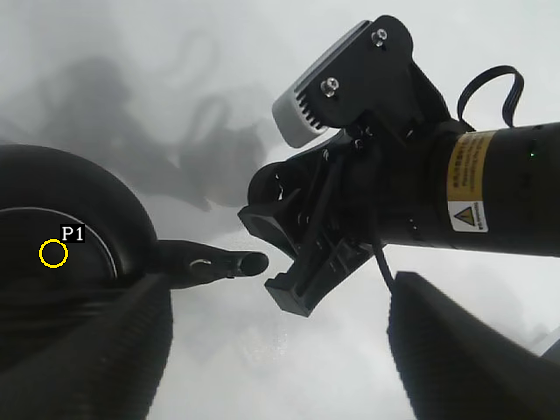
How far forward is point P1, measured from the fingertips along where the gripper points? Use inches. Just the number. 2.9
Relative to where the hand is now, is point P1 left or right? left
